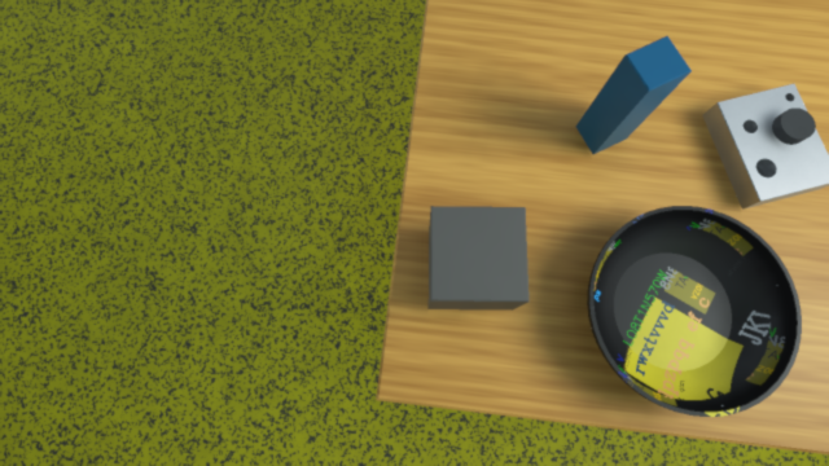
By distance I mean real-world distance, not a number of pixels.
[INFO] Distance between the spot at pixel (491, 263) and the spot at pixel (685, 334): 15.8 cm
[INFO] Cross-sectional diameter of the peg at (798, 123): 2.5 cm
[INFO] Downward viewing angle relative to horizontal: 77 degrees
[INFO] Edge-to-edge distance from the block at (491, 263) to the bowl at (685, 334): 4.4 cm
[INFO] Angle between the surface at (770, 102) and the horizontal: 0 degrees
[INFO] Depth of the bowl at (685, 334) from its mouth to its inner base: 3.1 cm
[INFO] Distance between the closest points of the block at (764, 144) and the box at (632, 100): 6.5 cm
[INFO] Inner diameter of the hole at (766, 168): 1.5 cm
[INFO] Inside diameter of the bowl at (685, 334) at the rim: 13.2 cm
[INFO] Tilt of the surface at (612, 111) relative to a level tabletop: 90 degrees
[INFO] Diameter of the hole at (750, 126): 1.1 cm
